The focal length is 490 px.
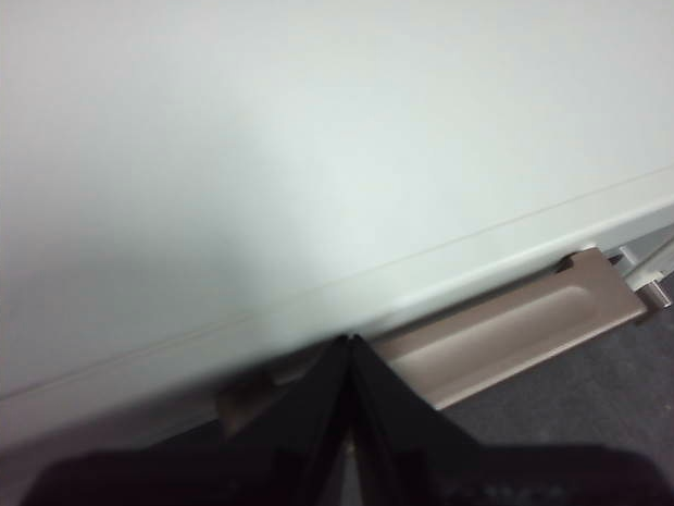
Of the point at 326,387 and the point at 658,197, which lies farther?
the point at 658,197

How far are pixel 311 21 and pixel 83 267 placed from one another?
0.123 meters

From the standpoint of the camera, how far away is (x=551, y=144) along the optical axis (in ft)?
0.564

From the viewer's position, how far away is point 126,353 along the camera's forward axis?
0.397 ft

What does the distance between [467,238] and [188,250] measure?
8.1 cm

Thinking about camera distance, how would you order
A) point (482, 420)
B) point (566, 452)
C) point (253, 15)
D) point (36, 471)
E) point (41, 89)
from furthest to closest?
1. point (482, 420)
2. point (253, 15)
3. point (41, 89)
4. point (36, 471)
5. point (566, 452)

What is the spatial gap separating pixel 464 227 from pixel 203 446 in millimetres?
105

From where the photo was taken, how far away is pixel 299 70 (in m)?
0.176

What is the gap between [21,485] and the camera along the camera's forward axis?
0.129m

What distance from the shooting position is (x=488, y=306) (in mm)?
154

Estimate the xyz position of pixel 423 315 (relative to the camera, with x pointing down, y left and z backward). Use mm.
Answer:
(19, -26, -147)

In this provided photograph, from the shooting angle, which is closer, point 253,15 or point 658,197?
point 658,197

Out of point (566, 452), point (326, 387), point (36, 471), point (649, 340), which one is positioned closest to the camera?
point (566, 452)

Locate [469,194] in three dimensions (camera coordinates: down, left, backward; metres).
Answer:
(-0.019, -0.042, -0.157)

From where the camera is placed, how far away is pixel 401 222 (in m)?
0.149

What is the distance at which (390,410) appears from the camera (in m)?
0.090

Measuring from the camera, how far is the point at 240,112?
163 millimetres

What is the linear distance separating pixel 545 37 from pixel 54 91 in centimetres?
18.4

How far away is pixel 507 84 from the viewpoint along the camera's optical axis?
18.6cm

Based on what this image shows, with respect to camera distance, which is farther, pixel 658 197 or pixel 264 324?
pixel 658 197

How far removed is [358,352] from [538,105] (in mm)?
123

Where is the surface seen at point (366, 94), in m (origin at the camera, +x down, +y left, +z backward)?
(-0.056, -0.011, -0.174)

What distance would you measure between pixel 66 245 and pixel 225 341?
0.164 ft
